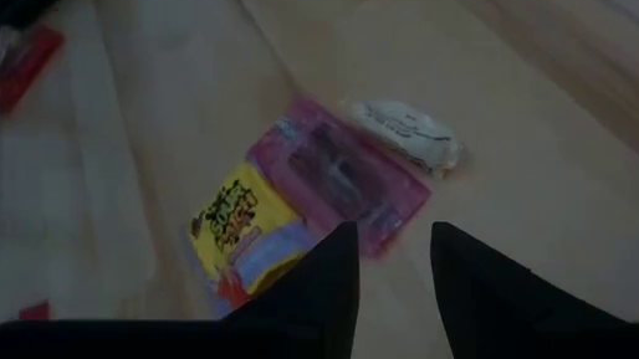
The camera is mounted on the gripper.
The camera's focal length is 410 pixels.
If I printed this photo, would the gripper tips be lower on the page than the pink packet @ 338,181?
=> yes
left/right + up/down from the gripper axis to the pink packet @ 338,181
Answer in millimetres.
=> left: 23, down: 31
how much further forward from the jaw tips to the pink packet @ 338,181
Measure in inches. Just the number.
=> 4.5
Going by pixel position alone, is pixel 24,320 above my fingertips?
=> no
